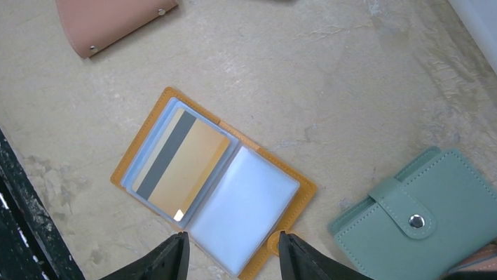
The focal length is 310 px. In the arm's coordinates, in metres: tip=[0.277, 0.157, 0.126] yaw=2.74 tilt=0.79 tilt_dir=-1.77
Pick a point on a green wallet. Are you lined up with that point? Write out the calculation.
Green wallet: pixel (434, 212)
Spot straight below the gripper: (259, 220)
Offset right in the picture: about 0.124 m
Offset up in the picture: about 0.009 m
Picture right, in the arm's axes = (cos(yaw), sin(yaw)) = (cos(2.74), sin(2.74)) = (-0.920, 0.391)
Picture up, in the arm's axes = (-sin(yaw), cos(yaw)) = (-0.391, -0.920)
Move = offset right * picture right + offset up * picture up = 0.124 * (-0.920, 0.391) + 0.009 * (-0.391, -0.920) = (-0.118, 0.040) m
Target = tip + move = (0.277, 0.157) + (-0.118, 0.040) = (0.159, 0.197) m
Distance to move = sqrt((-0.118)^2 + 0.040^2) = 0.125 m
Lined up (within 0.02 m)? 0.125 >= 0.02, so no
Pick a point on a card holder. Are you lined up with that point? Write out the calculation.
Card holder: pixel (229, 196)
Spot straight below the gripper: (259, 220)
Offset right in the picture: about -0.026 m
Offset up in the picture: about 0.020 m
Picture right, in the arm's axes = (cos(yaw), sin(yaw)) = (cos(2.74), sin(2.74)) = (-0.920, 0.391)
Picture up, in the arm's axes = (-sin(yaw), cos(yaw)) = (-0.391, -0.920)
Move = offset right * picture right + offset up * picture up = -0.026 * (-0.920, 0.391) + 0.020 * (-0.391, -0.920) = (0.016, -0.029) m
Target = tip + move = (0.277, 0.157) + (0.016, -0.029) = (0.293, 0.128) m
Distance to move = sqrt(0.016^2 + (-0.029)^2) = 0.033 m
Lined up (within 0.02 m)? 0.033 >= 0.02, so no
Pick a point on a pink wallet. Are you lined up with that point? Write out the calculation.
Pink wallet: pixel (99, 21)
Spot straight below the gripper: (259, 220)
Offset right in the picture: about -0.140 m
Offset up in the picture: about 0.175 m
Picture right, in the arm's axes = (cos(yaw), sin(yaw)) = (cos(2.74), sin(2.74)) = (-0.920, 0.391)
Picture up, in the arm's axes = (-sin(yaw), cos(yaw)) = (-0.391, -0.920)
Move = offset right * picture right + offset up * picture up = -0.140 * (-0.920, 0.391) + 0.175 * (-0.391, -0.920) = (0.060, -0.216) m
Target = tip + move = (0.277, 0.157) + (0.060, -0.216) = (0.337, -0.059) m
Distance to move = sqrt(0.060^2 + (-0.216)^2) = 0.224 m
Lined up (within 0.02 m)? 0.224 >= 0.02, so no
